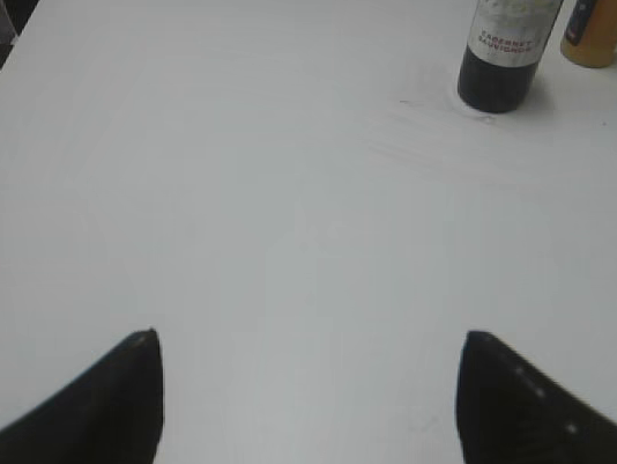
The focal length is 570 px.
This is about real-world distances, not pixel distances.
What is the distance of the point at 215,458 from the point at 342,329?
105 millimetres

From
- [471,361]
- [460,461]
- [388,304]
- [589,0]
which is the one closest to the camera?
[471,361]

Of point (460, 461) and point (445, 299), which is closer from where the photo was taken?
point (460, 461)

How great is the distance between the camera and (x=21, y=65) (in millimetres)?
528

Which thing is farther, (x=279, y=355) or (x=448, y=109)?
(x=448, y=109)

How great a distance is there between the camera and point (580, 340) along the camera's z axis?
1.143ft

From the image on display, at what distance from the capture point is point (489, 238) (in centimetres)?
39.6

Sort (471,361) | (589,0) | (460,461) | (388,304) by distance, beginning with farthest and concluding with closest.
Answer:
(589,0) > (388,304) > (460,461) > (471,361)

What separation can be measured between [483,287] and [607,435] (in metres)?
0.30

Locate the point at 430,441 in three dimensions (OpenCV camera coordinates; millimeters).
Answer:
(66, 113, 312)

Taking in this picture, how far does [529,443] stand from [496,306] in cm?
28.9

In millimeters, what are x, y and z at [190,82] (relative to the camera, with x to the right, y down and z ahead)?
(-107, -135, 510)

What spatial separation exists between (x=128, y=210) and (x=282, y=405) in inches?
7.41

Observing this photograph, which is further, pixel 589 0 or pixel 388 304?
pixel 589 0

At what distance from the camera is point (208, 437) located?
0.31m

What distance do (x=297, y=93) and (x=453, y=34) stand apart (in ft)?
0.57

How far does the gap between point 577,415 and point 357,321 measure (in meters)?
0.27

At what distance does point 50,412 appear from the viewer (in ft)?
0.28

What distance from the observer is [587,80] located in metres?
0.51

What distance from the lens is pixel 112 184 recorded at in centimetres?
43.3

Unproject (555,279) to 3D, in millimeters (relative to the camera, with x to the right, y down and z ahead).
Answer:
(161, 31, 376)

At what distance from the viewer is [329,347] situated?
1.137 feet

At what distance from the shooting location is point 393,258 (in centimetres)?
38.7
